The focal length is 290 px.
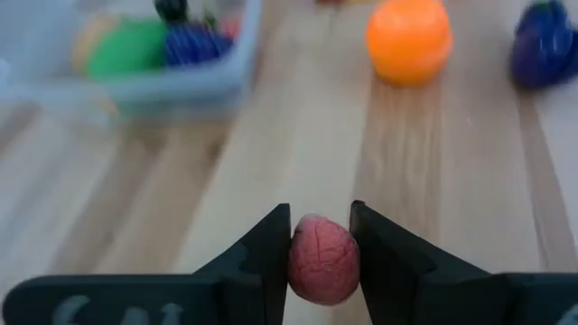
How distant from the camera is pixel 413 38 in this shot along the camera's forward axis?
0.565 feet

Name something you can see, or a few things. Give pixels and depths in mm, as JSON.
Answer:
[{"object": "small pinkish-red round toy fruit", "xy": [322, 262], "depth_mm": 85}]

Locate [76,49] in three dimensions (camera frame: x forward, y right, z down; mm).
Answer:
(221, -165, -89)

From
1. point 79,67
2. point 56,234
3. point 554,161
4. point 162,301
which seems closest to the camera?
point 162,301

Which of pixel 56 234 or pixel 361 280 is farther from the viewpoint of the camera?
pixel 56 234

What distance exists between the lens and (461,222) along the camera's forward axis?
0.492 feet

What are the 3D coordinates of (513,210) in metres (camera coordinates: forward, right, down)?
(0.149, 0.114, 0.023)

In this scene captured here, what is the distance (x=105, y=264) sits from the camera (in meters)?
0.166

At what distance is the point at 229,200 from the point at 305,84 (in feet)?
0.337

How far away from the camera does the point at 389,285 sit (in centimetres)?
7.1

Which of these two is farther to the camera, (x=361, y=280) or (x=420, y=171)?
(x=420, y=171)

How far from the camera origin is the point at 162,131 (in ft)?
0.700

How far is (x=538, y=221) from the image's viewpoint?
14.5 cm

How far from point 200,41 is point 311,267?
167 millimetres

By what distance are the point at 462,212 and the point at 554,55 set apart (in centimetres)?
10.2

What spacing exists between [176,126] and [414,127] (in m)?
0.165

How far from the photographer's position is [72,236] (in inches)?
7.01

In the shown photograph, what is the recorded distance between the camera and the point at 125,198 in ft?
0.615
